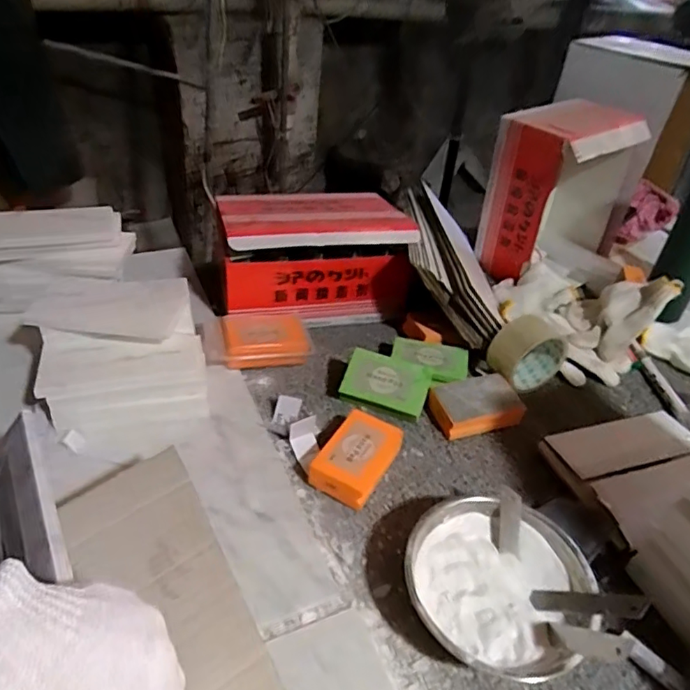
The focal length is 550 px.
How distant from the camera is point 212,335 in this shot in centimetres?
64.1

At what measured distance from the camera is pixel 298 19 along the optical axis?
1.483m

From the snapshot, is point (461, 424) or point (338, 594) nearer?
point (338, 594)

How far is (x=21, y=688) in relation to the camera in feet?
0.661

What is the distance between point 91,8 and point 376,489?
1797 mm

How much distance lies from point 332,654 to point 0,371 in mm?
492

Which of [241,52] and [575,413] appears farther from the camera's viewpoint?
[241,52]

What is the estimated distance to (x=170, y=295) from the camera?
627 mm

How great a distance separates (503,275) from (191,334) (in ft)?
1.576

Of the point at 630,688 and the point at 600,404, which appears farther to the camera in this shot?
the point at 600,404

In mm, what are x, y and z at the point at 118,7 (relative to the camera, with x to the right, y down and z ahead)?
(-666, -994, 1613)

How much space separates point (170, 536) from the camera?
0.397 meters

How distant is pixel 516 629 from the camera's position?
0.430 m

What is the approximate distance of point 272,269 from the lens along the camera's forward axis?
0.670 meters

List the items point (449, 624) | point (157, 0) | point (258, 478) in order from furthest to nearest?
point (157, 0)
point (258, 478)
point (449, 624)

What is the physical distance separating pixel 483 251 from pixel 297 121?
116.8 centimetres

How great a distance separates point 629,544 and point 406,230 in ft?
1.349

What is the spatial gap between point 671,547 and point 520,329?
270mm

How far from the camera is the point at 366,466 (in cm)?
53.6

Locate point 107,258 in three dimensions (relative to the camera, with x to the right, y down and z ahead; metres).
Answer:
(-0.289, -0.106, 0.675)

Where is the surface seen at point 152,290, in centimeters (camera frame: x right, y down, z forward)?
(-22.0, -6.3, 63.6)

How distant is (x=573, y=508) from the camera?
1.690 feet

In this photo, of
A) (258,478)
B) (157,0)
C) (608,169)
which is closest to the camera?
(258,478)
